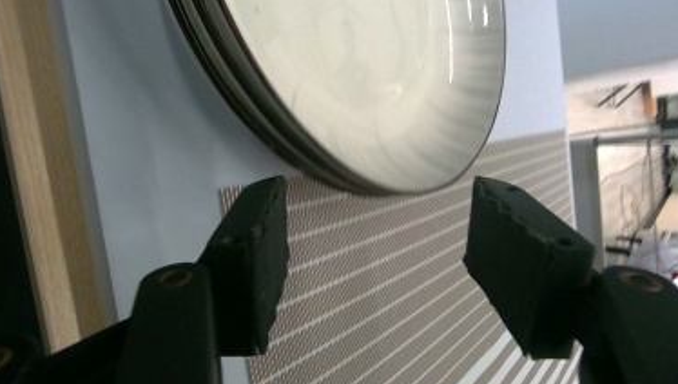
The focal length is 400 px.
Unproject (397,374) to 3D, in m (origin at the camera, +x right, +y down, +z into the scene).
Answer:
(0.032, 0.099, 0.216)

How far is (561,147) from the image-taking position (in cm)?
44.6

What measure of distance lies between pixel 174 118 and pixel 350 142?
0.072 meters

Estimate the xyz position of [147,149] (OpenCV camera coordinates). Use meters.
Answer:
(-0.061, -0.014, 0.126)

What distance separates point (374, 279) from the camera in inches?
8.00

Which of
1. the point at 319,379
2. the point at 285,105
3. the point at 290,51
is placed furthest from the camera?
the point at 319,379

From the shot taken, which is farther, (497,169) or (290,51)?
(497,169)

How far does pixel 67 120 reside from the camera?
11.7 cm

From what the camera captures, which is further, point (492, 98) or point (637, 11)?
point (637, 11)

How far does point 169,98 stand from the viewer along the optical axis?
13.1cm

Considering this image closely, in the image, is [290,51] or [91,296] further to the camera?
[290,51]

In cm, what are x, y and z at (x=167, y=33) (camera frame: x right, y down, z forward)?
(-5.8, -5.3, 13.2)

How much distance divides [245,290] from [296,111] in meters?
0.094

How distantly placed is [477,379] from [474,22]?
0.241 metres

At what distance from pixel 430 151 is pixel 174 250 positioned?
122 mm

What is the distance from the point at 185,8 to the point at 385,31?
0.117m

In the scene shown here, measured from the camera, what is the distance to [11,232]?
0.109 m

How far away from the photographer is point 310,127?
15.5 centimetres

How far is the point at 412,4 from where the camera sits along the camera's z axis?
8.20 inches

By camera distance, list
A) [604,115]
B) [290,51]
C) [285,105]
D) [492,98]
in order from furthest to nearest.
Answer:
[604,115], [492,98], [290,51], [285,105]

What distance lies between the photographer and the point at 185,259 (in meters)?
0.134

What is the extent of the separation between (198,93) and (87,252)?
0.062m

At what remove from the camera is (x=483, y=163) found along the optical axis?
0.298 metres
